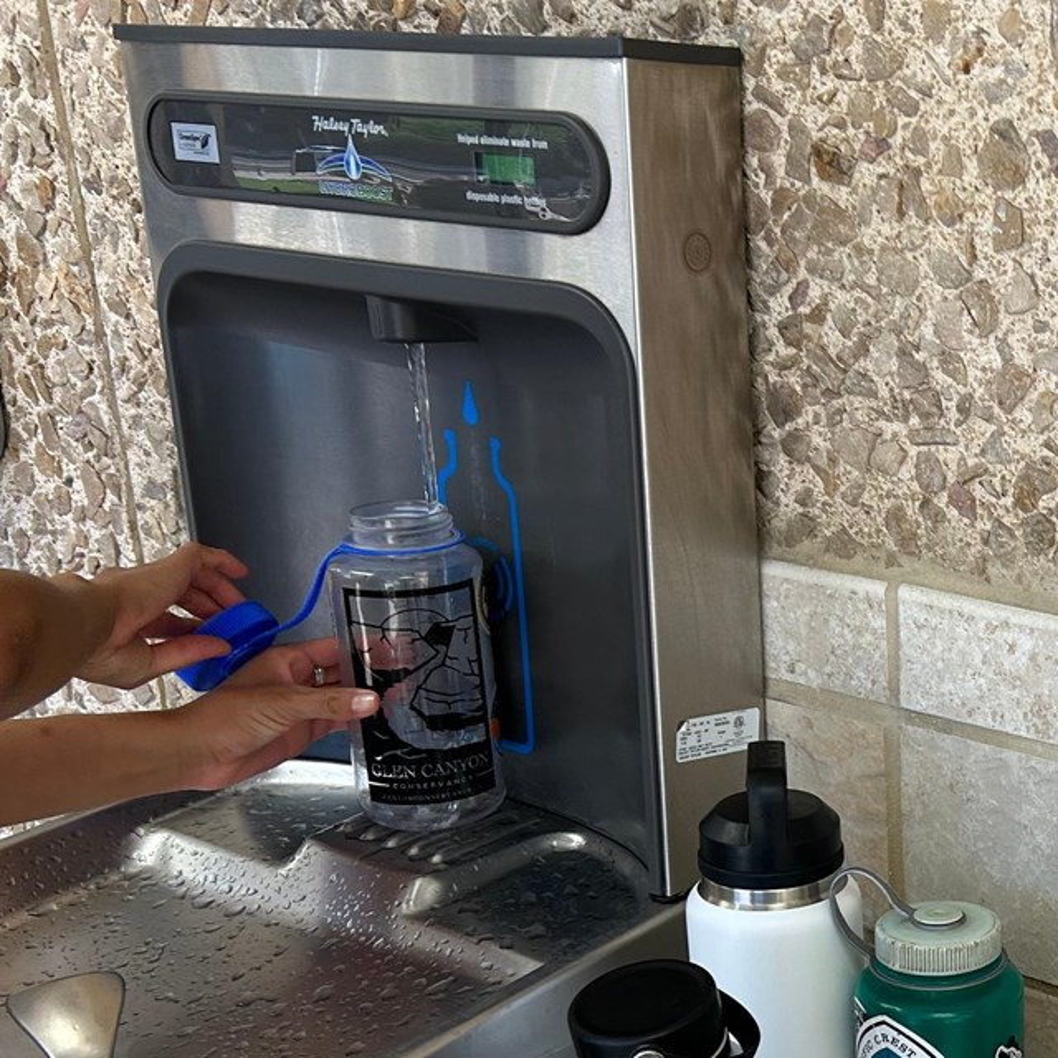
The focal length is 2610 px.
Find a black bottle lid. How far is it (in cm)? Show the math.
Location: (769, 830)
Edge pixels: (700, 868), (824, 802)
Size in pixels = sqrt((824 - 700)**2 + (868 - 802)**2) = 140 px
Actual size ~ 7.2 cm
Depth = focal length * actual size / size in pixels = 2610 * 7.2 / 140 = 134.2 cm
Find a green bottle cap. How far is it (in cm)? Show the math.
Location: (938, 939)
Edge pixels: (875, 943), (1000, 936)
Size in pixels = sqrt((1000 - 875)**2 + (943 - 936)**2) = 125 px
Actual size ~ 6.2 cm
Depth = focal length * actual size / size in pixels = 2610 * 6.2 / 125 = 129.5 cm
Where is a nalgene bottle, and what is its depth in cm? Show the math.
Location: (417, 665)
Edge pixels: (397, 503), (437, 827)
Size in pixels = sqrt((437 - 397)**2 + (827 - 503)**2) = 326 px
Actual size ~ 20.2 cm
Depth = focal length * actual size / size in pixels = 2610 * 20.2 / 326 = 161.7 cm
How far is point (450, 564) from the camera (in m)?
1.621
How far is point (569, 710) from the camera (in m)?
1.601
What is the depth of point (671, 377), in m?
1.438
